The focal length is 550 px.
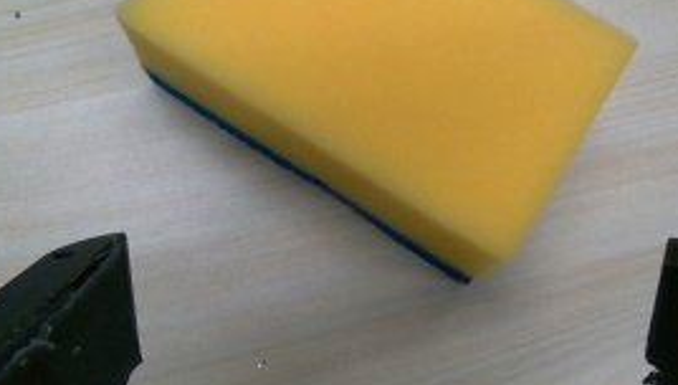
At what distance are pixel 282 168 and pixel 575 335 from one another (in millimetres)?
96

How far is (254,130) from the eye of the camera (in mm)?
148

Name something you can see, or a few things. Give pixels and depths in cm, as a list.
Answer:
- sponge [375, 87]: 13.2 cm

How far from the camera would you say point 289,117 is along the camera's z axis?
13.0 cm

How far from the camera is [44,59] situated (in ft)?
0.551

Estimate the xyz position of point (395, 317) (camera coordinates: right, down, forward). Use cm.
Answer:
(1.6, 3.5, 15.1)

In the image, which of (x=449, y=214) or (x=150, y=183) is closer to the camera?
(x=449, y=214)

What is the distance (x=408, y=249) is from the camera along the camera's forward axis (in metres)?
0.155

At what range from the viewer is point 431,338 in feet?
0.491

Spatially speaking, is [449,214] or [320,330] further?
[320,330]

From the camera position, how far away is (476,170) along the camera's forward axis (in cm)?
12.7

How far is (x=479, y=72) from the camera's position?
13.4cm

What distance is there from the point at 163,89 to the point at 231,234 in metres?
0.049

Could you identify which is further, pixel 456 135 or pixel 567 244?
pixel 567 244

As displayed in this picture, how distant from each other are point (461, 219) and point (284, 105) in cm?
4.9

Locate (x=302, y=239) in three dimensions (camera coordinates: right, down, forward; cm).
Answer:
(-1.0, 1.3, 15.6)

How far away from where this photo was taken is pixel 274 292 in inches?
5.95

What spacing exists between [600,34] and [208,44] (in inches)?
3.82
